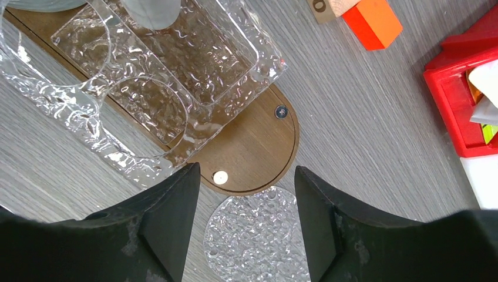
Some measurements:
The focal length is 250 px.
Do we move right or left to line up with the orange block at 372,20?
Right.
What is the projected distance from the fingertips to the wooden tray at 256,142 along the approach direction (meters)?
0.058 meters forward.
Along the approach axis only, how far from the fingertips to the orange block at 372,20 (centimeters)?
14.2 centimeters forward.
